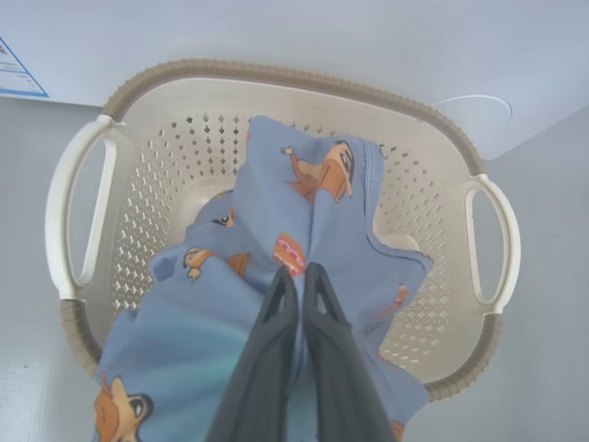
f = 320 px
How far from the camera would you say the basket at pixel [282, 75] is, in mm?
240 mm
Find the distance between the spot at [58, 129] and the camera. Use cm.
32.9 cm
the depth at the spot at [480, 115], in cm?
34.1 cm
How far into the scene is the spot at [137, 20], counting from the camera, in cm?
22.0 cm
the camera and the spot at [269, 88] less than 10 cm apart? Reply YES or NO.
NO
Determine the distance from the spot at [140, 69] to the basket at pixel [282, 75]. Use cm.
12.4 cm
